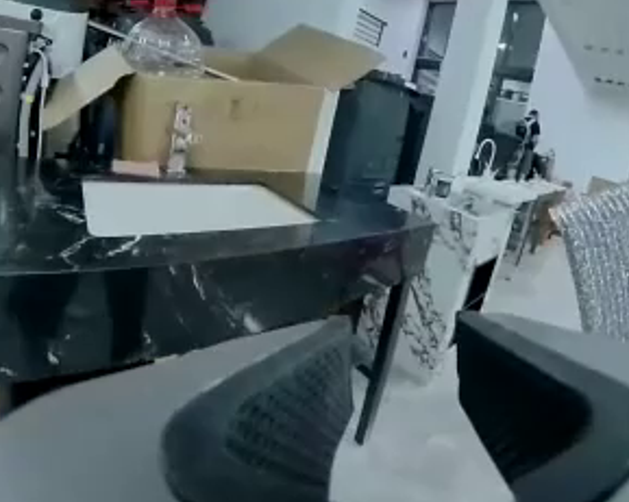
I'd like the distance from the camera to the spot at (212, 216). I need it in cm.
64.2 cm
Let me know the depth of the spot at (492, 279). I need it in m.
1.521 m
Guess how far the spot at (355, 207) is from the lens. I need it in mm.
861 mm
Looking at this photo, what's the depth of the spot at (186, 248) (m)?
0.484 m
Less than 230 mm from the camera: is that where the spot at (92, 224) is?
No
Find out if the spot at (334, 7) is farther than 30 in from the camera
Yes
